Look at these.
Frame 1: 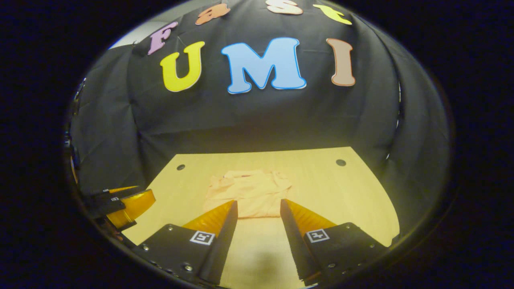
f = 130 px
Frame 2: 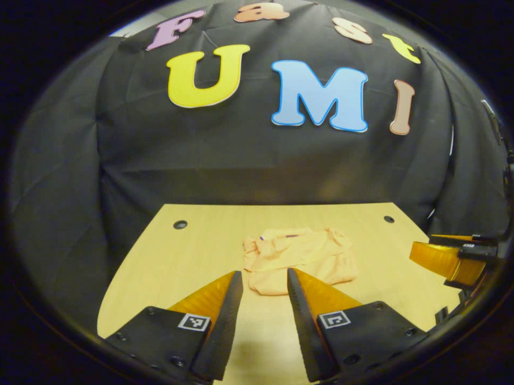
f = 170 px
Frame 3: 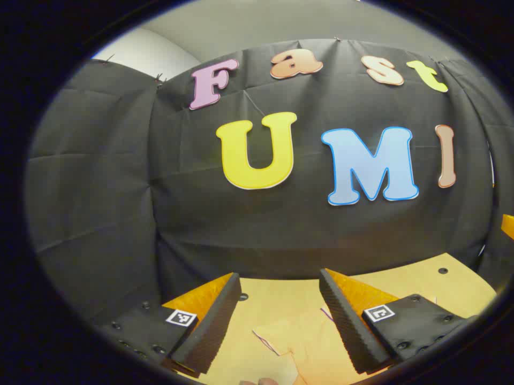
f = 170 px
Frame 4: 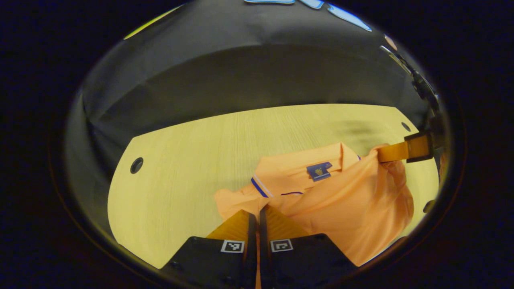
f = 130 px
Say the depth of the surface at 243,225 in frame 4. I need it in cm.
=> 9.1 cm
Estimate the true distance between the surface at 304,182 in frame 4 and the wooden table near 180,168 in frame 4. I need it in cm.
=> 26.9 cm
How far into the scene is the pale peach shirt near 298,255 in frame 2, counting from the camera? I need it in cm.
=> 50.8 cm
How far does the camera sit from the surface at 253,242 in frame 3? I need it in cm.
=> 74.8 cm
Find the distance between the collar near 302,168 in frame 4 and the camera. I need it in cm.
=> 21.7 cm
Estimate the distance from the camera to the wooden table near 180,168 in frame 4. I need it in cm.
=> 26.5 cm
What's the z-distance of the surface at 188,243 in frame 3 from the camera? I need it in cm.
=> 84.7 cm
